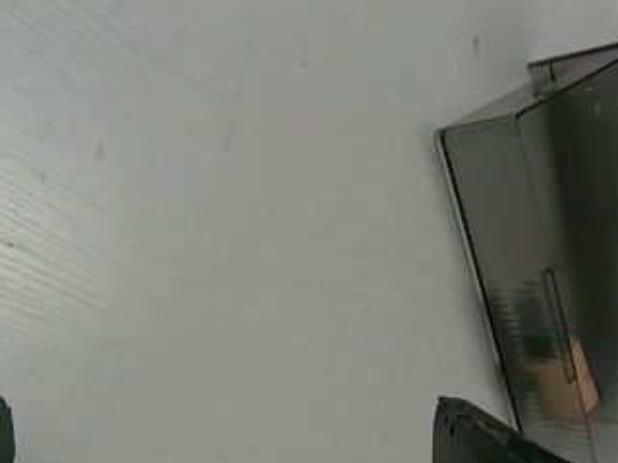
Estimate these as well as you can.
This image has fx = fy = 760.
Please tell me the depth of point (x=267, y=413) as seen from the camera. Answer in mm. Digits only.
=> 349
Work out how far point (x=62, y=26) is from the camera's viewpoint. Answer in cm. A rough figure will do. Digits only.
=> 29
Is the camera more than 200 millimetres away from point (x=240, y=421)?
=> Yes
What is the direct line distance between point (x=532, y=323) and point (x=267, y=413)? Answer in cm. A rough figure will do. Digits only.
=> 18
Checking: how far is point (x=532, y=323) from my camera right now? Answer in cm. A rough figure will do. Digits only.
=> 45
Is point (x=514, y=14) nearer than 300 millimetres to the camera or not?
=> No
